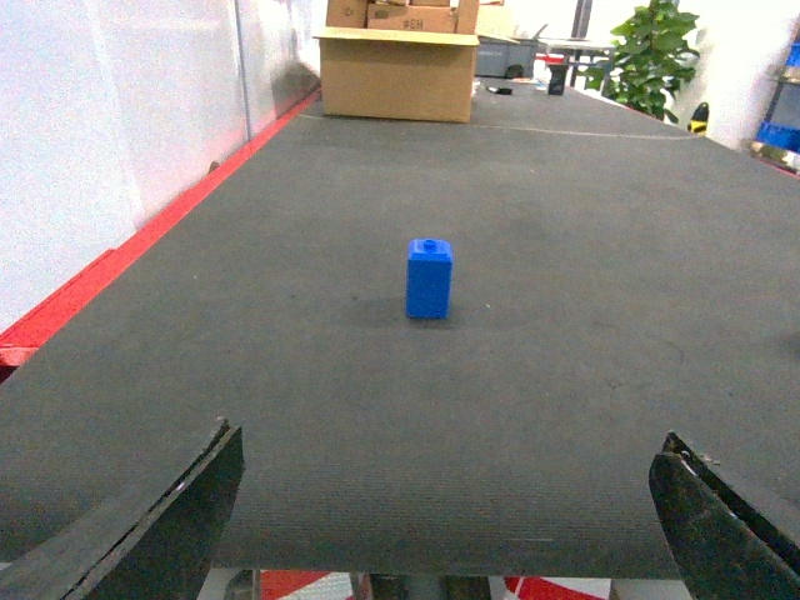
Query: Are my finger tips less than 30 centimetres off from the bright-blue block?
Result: Nope.
